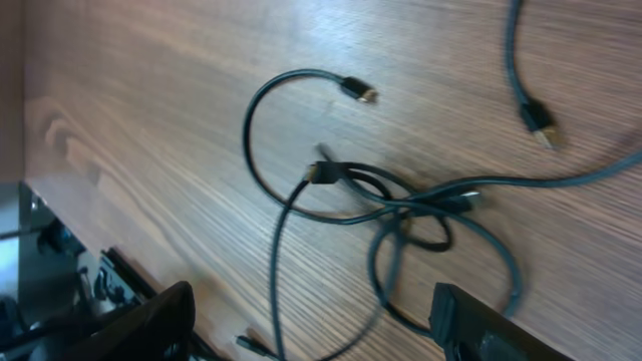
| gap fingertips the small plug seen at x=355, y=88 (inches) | 8 |
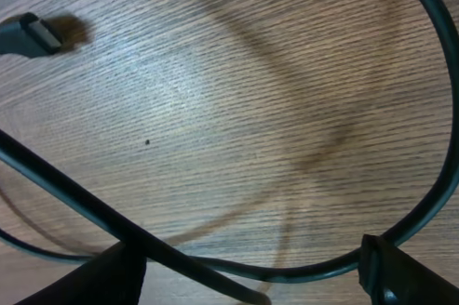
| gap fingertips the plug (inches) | 6 |
